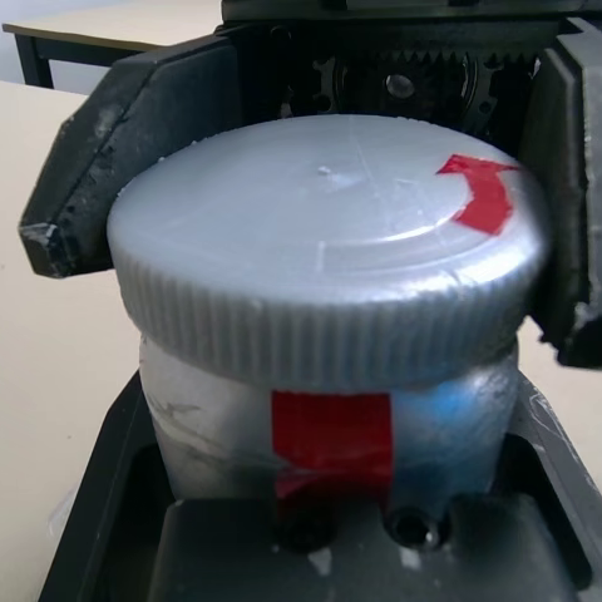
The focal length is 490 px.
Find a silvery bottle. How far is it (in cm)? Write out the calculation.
Pixel: (329, 422)
Endpoints: (121, 294), (519, 325)
Apparent size = sqrt((519 - 121)^2 + (325 - 294)^2) = 399 px
Real size: about 5.3 cm
Depth = focal length * real size / apparent size = 490 * 5.3 / 399 = 6.5 cm
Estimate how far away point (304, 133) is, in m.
0.089
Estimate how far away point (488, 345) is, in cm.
6.2
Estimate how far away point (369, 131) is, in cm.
8.7
